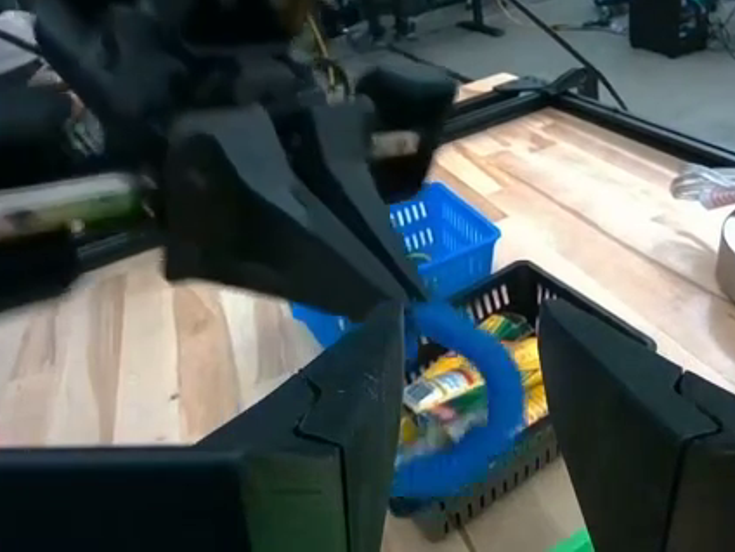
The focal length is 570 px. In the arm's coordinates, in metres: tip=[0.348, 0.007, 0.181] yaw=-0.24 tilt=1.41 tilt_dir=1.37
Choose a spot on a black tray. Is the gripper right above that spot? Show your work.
Black tray: at (522, 285)
Where the gripper would land: below the picture
Offset right in the picture ≈ 0.017 m
Offset up in the picture ≈ 0.217 m
Picture right, in the arm's axes = (cos(yaw), sin(yaw)) = (cos(-0.24), sin(-0.24)) = (0.971, -0.238)
Picture up, in the arm's axes = (-sin(yaw), cos(yaw)) = (0.238, 0.971)
Move = offset right · picture right + offset up · picture up = 0.017 · (0.971, -0.238) + 0.217 · (0.238, 0.971) = (0.068, 0.207) m
Target = tip + move = (0.348, 0.007) + (0.068, 0.207) = (0.416, 0.214) m
Distance to move = √(0.068² + 0.207²) = 0.218 m
Lined up (within 0.02 m)? 0.218 ≥ 0.02, so no
